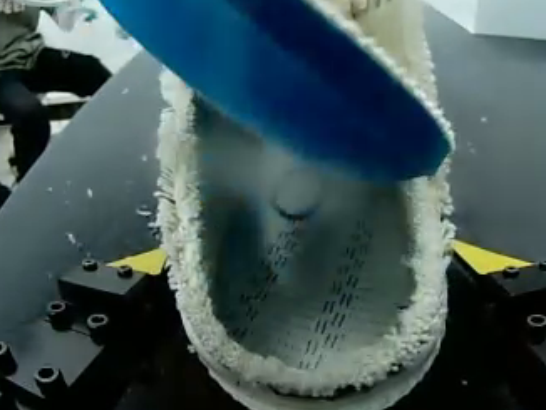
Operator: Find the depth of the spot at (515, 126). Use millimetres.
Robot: About 181 mm
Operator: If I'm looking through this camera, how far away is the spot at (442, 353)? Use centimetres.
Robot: About 9.4 cm
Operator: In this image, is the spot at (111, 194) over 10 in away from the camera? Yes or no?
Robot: No
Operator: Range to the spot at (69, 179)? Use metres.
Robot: About 0.177 m
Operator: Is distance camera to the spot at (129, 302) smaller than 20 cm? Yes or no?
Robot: Yes
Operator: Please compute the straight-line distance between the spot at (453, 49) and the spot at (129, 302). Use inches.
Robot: About 13.2 in
